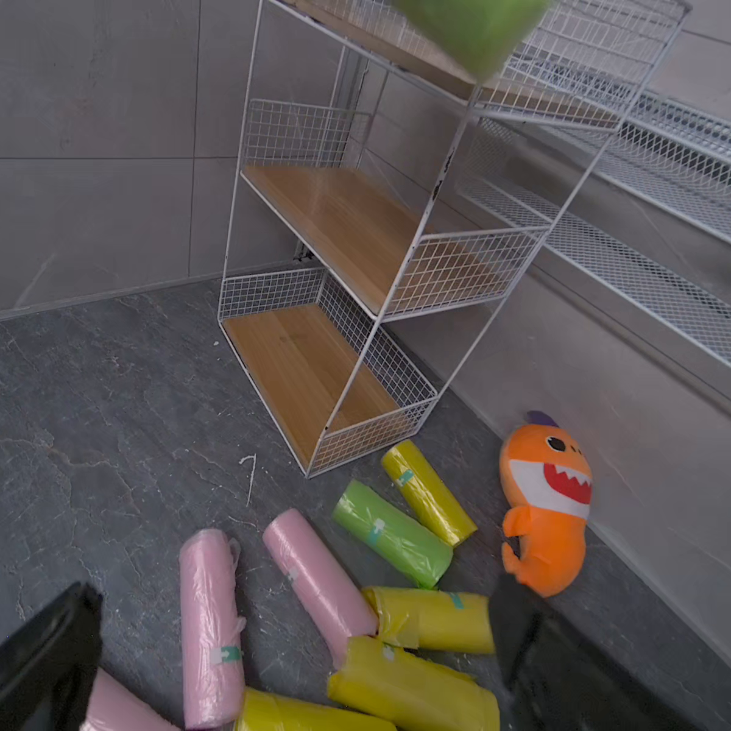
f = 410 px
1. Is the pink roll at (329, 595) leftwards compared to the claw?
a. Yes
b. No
b. No
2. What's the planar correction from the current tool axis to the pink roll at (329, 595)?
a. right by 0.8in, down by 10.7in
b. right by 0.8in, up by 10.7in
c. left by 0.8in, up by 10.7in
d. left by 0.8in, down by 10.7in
a. right by 0.8in, down by 10.7in
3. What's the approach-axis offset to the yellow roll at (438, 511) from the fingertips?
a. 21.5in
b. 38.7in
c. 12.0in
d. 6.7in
c. 12.0in
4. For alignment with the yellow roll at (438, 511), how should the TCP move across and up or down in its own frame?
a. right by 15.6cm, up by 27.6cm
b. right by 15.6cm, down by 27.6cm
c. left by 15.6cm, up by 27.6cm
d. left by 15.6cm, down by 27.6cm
b. right by 15.6cm, down by 27.6cm
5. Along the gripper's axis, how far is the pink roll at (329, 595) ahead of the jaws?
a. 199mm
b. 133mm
a. 199mm
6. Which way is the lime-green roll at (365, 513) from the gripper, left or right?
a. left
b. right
b. right
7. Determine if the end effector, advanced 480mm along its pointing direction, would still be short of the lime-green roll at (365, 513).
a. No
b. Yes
a. No
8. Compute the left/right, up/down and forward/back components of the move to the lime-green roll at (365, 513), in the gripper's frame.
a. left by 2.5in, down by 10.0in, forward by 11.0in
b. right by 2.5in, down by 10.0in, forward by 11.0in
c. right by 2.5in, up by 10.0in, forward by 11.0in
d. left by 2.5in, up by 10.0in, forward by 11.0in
b. right by 2.5in, down by 10.0in, forward by 11.0in
